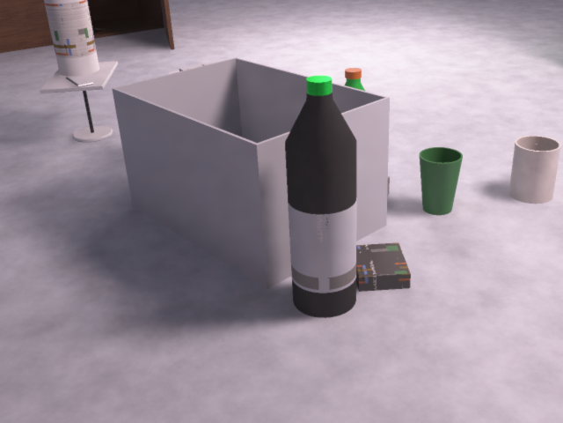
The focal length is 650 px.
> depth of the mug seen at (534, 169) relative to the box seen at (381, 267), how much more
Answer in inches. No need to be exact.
7 inches
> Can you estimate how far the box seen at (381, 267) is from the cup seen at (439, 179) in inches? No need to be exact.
9 inches
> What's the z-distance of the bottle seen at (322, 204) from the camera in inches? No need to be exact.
31 inches
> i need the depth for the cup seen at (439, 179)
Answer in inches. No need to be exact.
42 inches
